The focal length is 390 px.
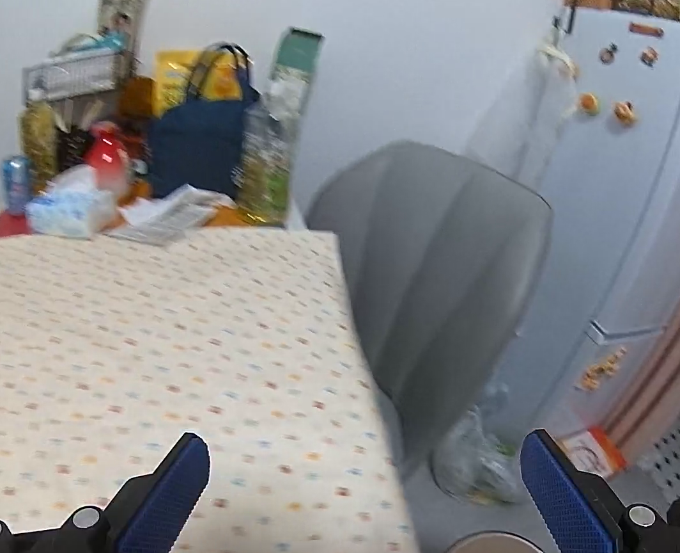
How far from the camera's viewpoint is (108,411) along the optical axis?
0.906 feet

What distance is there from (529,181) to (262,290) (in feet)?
2.94

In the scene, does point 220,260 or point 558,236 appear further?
point 558,236

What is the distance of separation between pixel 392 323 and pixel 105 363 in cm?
54.5

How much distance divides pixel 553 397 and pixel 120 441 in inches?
43.74

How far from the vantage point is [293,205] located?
0.74 m

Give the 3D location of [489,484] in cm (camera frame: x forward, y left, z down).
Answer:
(93.4, -41.8, 57.5)

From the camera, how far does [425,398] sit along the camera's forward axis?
0.63 m

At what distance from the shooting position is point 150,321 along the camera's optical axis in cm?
38.4

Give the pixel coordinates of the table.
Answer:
(108, 364)

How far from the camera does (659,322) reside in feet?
3.07

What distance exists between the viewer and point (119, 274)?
0.45 metres

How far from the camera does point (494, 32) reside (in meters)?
0.92

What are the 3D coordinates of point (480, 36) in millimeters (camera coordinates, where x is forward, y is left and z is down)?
(922, -383, -699)

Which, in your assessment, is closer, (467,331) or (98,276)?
(98,276)

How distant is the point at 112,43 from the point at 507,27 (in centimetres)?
103.0

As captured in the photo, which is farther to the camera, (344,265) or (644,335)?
(644,335)

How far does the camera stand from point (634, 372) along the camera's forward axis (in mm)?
1045
